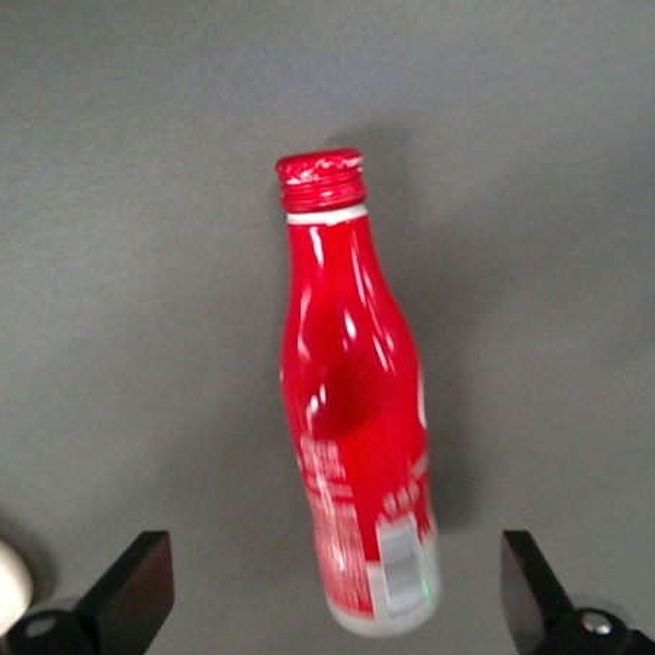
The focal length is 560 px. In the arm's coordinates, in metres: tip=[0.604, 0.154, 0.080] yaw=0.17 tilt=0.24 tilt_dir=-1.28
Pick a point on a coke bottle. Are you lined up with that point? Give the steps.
Coke bottle: at (350, 363)
Spot straight below the gripper: (333, 466)
Offset right in the picture ≈ 0.006 m
Offset up in the picture ≈ 0.035 m
Picture right, in the arm's axes = (cos(yaw), sin(yaw)) = (cos(0.17), sin(0.17)) = (0.986, 0.169)
Picture up, in the arm's axes = (-sin(yaw), cos(yaw)) = (-0.169, 0.986)
Move = offset right × picture right + offset up × picture up = 0.006 × (0.986, 0.169) + 0.035 × (-0.169, 0.986) = (0.000, 0.036) m
New position = tip + move = (0.604, 0.154) + (0.000, 0.036) = (0.604, 0.190) m
Distance to move = √(0.000² + 0.036²) = 0.036 m
Lined up (within 0.02 m)? 0.036 ≥ 0.02, so no
